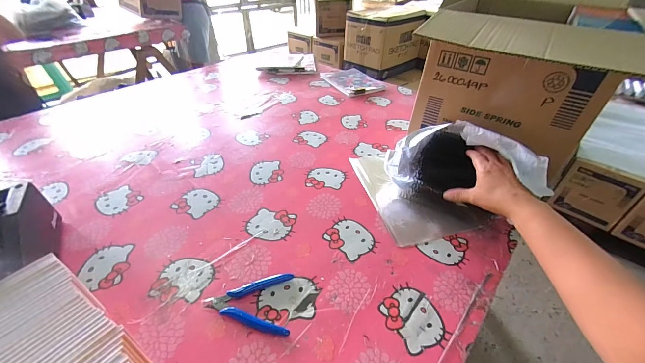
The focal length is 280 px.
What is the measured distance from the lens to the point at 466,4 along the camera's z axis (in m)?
0.691

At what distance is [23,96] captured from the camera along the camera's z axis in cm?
130.0

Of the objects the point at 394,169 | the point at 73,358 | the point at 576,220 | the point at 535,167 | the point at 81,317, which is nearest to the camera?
the point at 73,358

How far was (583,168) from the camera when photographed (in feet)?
4.469

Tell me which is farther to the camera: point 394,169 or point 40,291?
point 394,169

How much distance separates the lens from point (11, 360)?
0.272m

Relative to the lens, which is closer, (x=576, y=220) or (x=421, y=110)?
(x=421, y=110)

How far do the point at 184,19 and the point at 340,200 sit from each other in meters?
2.093

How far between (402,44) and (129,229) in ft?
6.087

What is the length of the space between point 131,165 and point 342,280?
1.772 feet

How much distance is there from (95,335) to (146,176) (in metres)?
0.385

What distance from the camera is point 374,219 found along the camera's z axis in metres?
0.518

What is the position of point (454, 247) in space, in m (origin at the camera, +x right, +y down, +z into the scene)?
(0.219, 0.110, 0.469)

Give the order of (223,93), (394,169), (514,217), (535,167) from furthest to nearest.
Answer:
(223,93), (394,169), (535,167), (514,217)

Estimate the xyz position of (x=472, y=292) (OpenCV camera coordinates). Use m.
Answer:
(0.218, 0.160, 0.409)

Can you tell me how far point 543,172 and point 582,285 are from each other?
194 millimetres

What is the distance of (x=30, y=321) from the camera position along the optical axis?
11.69 inches

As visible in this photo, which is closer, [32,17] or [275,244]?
[275,244]

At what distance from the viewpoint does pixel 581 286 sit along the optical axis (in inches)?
11.24

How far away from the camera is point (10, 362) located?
0.271 metres

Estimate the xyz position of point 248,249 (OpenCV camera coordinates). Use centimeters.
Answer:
(-12.1, 11.2, 46.4)

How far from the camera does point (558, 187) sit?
1.469 meters

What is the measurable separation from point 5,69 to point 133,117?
0.967m
